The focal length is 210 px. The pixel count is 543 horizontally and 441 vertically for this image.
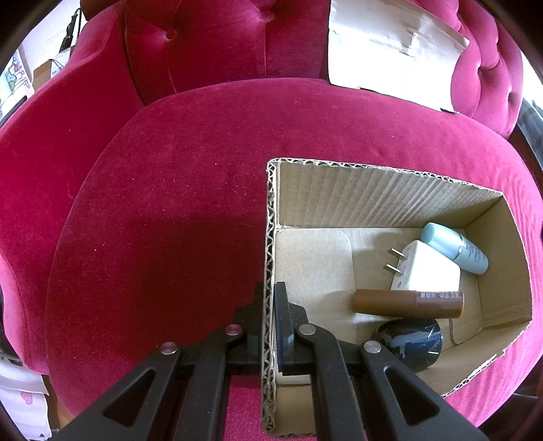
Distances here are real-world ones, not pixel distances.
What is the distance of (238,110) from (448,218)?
0.330 meters

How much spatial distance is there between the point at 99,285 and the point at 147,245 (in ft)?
0.301

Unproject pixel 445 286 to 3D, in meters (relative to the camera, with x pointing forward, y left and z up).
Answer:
(0.120, -0.143, -0.044)

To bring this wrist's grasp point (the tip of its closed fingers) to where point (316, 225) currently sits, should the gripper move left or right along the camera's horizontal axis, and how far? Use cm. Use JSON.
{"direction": "right", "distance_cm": 4.2}

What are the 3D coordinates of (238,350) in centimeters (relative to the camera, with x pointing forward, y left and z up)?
(7.3, 1.3, -4.7)

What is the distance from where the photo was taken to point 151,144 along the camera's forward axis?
11.11 inches

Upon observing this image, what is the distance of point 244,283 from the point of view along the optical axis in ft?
0.585

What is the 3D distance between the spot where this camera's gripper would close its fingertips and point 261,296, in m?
0.029

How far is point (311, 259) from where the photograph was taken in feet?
0.571

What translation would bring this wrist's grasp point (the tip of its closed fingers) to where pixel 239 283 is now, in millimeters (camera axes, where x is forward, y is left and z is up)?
(48, 27, -11)

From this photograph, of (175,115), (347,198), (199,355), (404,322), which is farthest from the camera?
(175,115)

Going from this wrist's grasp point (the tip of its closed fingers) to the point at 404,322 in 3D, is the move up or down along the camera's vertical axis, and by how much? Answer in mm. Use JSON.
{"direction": "down", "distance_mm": 31}

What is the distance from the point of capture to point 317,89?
30.8 cm

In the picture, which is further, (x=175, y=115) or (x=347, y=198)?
(x=175, y=115)

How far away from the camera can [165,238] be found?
0.204m

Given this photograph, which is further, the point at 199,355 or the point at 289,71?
the point at 289,71

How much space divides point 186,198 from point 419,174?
0.764ft

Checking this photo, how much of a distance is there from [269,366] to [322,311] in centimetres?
9.0

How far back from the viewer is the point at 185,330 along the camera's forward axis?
0.163 metres

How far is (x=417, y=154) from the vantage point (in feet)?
0.754

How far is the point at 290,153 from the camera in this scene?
238mm

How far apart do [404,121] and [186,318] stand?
0.419m

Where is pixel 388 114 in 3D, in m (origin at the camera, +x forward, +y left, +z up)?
(0.271, -0.202, 0.201)

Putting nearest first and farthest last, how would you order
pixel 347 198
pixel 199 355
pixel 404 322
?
pixel 199 355, pixel 404 322, pixel 347 198

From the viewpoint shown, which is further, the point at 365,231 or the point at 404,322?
the point at 365,231

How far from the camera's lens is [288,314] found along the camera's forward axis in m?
0.088

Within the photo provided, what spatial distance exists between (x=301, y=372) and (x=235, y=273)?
125 mm
